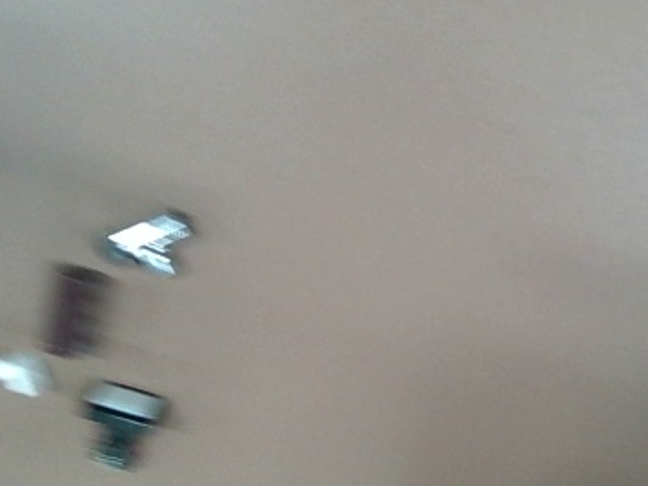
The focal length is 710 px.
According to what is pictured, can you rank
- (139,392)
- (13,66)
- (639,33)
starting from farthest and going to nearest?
(139,392)
(13,66)
(639,33)

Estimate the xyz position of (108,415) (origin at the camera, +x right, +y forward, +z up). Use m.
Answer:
(-0.154, 0.534, -0.126)

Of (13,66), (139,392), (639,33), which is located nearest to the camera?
(639,33)

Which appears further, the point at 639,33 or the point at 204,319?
the point at 204,319

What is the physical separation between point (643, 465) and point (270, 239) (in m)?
0.34

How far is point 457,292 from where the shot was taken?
0.52 metres

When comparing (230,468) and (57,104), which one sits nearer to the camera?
(57,104)

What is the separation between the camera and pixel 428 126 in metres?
0.49

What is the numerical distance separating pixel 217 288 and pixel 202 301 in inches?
0.58

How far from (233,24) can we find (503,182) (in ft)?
0.70

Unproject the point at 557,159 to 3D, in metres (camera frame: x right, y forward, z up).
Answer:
(0.167, 0.488, 0.060)

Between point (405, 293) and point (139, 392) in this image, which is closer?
point (405, 293)

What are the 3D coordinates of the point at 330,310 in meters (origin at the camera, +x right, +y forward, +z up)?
(0.006, 0.528, -0.050)

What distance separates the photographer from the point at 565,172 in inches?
19.27

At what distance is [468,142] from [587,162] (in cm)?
8.7

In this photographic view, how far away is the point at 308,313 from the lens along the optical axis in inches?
20.87

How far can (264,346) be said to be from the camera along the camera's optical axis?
539mm

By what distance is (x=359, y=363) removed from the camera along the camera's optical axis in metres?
0.53

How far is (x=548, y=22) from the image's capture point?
0.47m

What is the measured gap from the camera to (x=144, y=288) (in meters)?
0.54

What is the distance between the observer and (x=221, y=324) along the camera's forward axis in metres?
0.54

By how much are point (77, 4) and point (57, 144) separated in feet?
0.31

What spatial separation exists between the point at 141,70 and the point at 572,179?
310 mm
